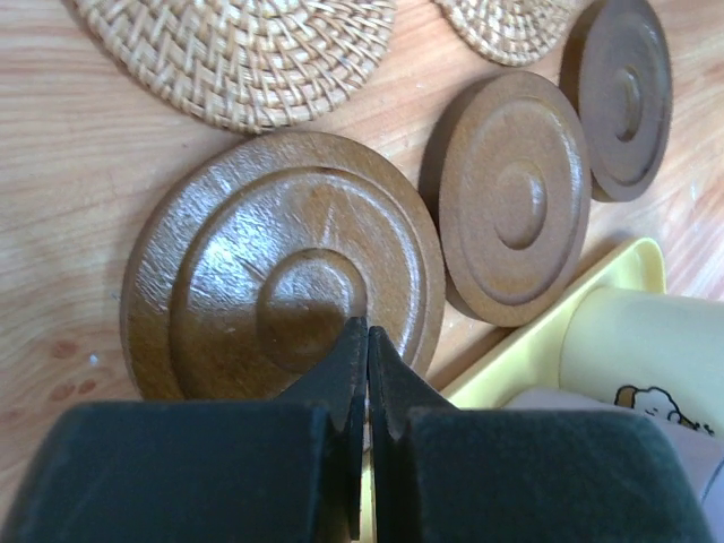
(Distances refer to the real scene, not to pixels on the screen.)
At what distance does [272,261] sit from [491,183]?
106 millimetres

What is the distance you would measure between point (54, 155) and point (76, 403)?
0.061m

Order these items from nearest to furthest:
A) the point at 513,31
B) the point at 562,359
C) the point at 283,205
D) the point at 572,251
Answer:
the point at 283,205 → the point at 513,31 → the point at 572,251 → the point at 562,359

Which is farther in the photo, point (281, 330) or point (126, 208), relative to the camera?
point (281, 330)

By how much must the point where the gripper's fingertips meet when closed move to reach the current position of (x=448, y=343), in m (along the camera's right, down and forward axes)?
(0.035, 0.011, 0.042)

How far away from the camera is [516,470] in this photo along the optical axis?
0.104 feet

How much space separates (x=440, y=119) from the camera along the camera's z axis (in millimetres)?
172

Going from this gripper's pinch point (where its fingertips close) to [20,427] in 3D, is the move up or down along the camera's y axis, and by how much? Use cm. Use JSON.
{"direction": "down", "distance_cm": 1.8}

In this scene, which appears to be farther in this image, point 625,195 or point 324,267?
point 625,195

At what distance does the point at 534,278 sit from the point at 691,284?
24.3 centimetres

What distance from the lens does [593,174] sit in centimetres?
23.0

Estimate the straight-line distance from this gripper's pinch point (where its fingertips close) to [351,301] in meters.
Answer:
0.011

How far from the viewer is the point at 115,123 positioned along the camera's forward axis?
0.109 meters

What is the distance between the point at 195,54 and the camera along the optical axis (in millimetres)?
117

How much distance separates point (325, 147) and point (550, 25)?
143mm

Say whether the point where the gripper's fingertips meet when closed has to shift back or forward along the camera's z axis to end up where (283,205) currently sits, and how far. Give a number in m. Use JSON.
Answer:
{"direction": "back", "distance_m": 0.019}

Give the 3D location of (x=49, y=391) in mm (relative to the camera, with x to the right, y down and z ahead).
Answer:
(-78, 29, 107)

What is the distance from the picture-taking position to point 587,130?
223 mm

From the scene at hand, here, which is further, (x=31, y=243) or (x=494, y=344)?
(x=494, y=344)

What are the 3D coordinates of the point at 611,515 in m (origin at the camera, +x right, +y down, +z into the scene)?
(0.017, 0.016, 0.030)

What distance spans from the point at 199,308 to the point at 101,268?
2.6 cm

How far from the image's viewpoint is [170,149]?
0.383 feet

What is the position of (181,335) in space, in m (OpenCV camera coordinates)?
(-0.050, 0.016, 0.117)

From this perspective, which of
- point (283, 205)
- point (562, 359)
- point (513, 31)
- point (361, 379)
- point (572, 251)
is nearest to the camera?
point (361, 379)

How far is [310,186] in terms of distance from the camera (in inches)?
5.29

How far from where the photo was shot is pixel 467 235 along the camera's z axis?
0.589 ft
